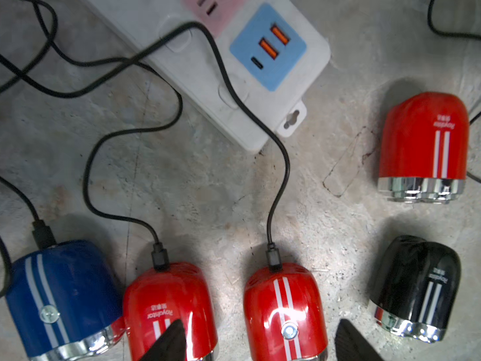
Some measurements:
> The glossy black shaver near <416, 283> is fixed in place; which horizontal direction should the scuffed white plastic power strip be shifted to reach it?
right
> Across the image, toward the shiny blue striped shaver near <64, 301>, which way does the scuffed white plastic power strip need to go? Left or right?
left
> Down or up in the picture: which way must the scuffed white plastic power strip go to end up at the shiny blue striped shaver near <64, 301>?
down
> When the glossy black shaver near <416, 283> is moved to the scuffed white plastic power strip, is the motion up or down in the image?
up
